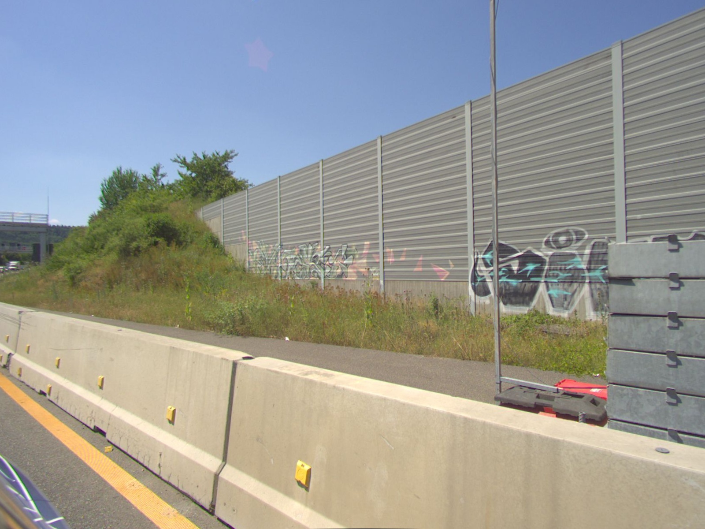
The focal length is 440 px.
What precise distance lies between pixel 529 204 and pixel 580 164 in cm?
149

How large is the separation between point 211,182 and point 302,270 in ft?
82.0

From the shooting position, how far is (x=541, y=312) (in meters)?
10.6

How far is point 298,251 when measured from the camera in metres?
20.5

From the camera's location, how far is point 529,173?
10.8m

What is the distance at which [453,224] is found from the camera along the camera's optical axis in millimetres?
12815

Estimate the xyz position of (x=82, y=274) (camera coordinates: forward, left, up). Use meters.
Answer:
(25.55, 15.33, -0.57)

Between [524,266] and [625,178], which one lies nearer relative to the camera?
[625,178]

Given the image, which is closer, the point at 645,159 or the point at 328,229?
the point at 645,159

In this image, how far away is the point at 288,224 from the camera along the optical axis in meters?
21.3

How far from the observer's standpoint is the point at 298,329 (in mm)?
9510

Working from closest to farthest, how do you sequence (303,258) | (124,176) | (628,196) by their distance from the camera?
(628,196) → (303,258) → (124,176)

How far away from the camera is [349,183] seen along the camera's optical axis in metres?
17.1

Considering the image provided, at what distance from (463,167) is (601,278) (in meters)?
4.85

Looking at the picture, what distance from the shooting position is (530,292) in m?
10.8

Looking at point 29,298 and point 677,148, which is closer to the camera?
point 677,148

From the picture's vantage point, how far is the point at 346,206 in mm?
17253

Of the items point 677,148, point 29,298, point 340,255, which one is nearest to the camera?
point 677,148

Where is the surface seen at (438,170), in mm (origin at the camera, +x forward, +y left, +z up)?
(13331, -2620, 2779)

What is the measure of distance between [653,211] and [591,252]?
58.7 inches

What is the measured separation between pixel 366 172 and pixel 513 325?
8146 mm

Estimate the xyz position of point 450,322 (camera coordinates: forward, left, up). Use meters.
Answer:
(9.62, -2.16, -1.25)

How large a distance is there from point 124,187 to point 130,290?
40.2 m
